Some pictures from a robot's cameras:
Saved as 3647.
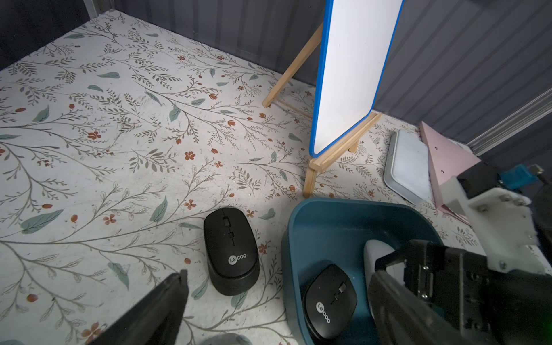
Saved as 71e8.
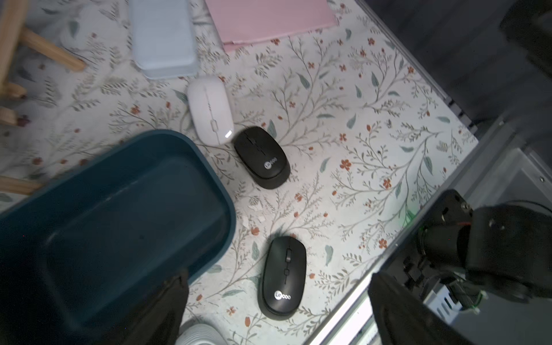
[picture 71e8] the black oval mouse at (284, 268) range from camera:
25.0 cm
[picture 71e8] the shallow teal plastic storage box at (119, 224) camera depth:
25.6 cm
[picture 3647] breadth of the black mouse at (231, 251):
5.8 cm
